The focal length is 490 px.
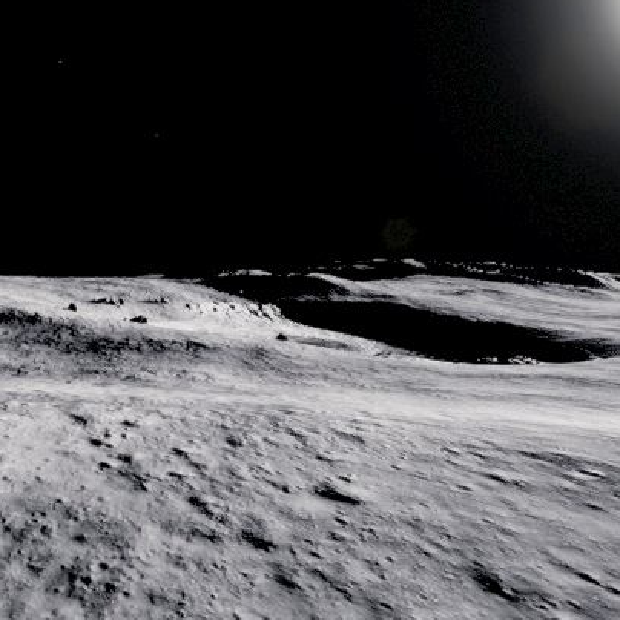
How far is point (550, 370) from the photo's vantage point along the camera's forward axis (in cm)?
6080

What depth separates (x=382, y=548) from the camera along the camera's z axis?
1097 centimetres

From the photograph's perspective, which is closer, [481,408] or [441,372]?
[481,408]

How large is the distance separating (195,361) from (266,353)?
10544 millimetres

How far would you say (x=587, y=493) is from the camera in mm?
14511

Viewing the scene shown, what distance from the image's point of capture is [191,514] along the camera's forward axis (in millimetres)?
12035

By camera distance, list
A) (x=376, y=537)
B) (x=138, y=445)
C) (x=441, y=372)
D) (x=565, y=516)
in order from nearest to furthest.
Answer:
(x=376, y=537)
(x=565, y=516)
(x=138, y=445)
(x=441, y=372)

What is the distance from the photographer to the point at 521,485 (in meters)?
14.9

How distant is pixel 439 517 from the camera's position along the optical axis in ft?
40.9

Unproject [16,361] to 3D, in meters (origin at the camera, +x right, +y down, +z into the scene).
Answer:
(-34.02, 6.12, 57.50)

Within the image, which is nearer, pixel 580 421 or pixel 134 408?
pixel 134 408

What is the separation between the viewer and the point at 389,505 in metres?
13.0

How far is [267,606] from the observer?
896 cm

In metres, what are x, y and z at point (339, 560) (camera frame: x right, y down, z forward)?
(0.64, 5.33, 10.45)

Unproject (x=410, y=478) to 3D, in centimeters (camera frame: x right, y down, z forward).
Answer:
(311, 522, 1516)

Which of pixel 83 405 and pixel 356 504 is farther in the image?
pixel 83 405

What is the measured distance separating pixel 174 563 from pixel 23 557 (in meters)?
3.01

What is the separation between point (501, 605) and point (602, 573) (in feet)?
9.23

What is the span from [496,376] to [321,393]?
24.0 m

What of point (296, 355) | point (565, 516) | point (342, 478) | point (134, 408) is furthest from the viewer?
point (296, 355)

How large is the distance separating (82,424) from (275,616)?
42.9 ft

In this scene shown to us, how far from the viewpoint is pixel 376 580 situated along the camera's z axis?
9828mm

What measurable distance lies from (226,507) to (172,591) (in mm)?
3325
